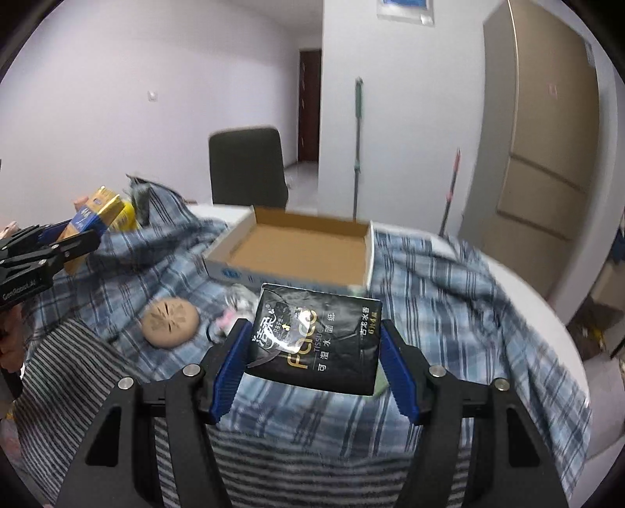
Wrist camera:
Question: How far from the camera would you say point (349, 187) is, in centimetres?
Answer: 146.3 cm

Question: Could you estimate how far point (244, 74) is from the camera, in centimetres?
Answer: 211.6 cm

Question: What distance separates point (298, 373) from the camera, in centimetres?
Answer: 10.2 cm

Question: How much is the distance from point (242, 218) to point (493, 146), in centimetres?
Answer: 114.7 cm

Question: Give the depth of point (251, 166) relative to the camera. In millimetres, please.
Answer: 1097 mm

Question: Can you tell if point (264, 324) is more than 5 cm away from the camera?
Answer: Yes

